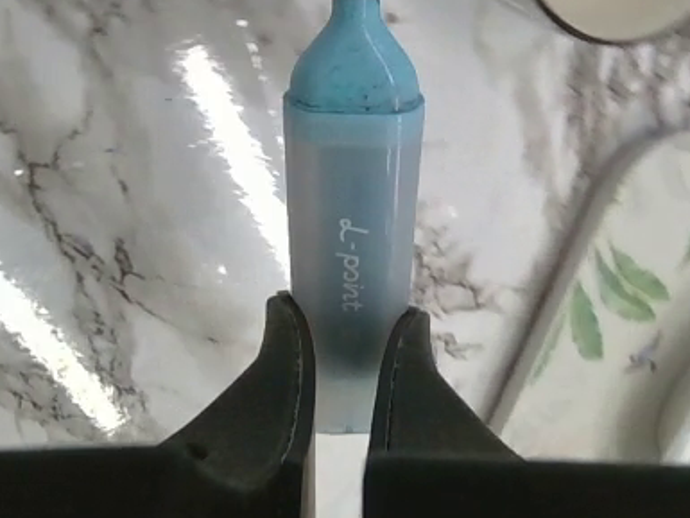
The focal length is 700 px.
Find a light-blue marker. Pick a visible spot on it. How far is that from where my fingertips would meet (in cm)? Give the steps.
Where the fingertips would meet: pixel (361, 324), depth ≈ 14.9 cm
Light-blue marker: pixel (353, 101), depth ≈ 11.0 cm
Ahead = object depth − fingertip depth = 11.0 − 14.9 = -3.9 cm
Right of the fingertips ≈ 0.0 cm
Down from the fingertips ≈ -4.0 cm
Total distance = √(ahead² + right² + down²) = √((-3.9)² + 0.0² + (-4.0)²) = 5.6 cm
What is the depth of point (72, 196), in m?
0.216
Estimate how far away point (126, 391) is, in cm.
25.5
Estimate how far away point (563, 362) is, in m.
0.377
